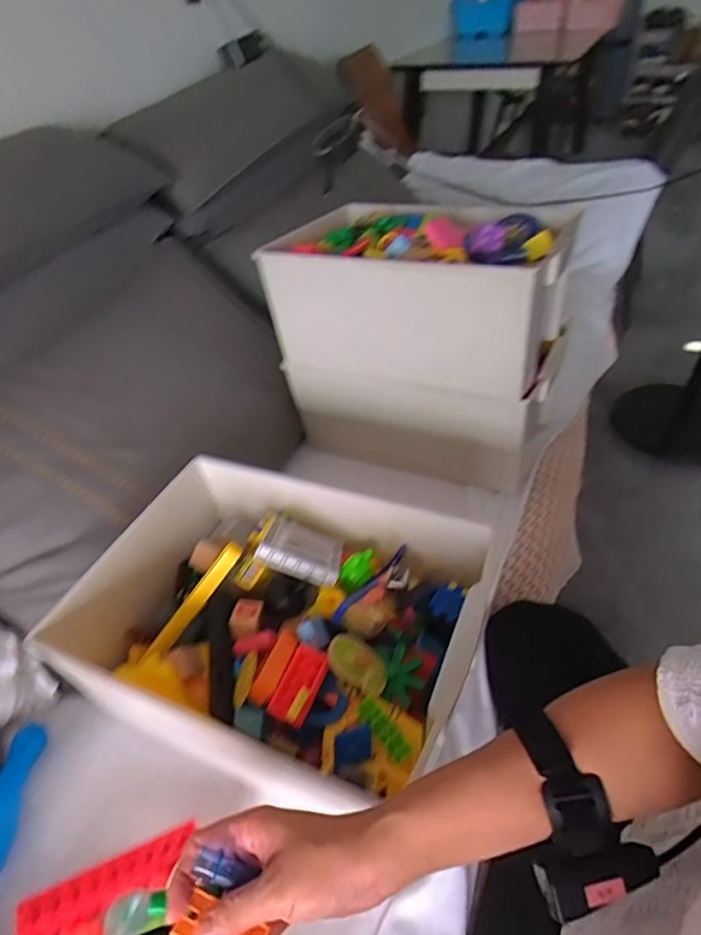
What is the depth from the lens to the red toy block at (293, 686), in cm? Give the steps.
Edge pixels: (317, 649), (281, 722)
True size across the line of sight ≈ 7.7 cm
Size in the image = √((317 − 281)² + (722 − 649)²) = 81 px
Focal length ≈ 560 px
Distance = focal length × true size ÷ size in the image = 560 × 7.7 ÷ 81 = 53.2 cm
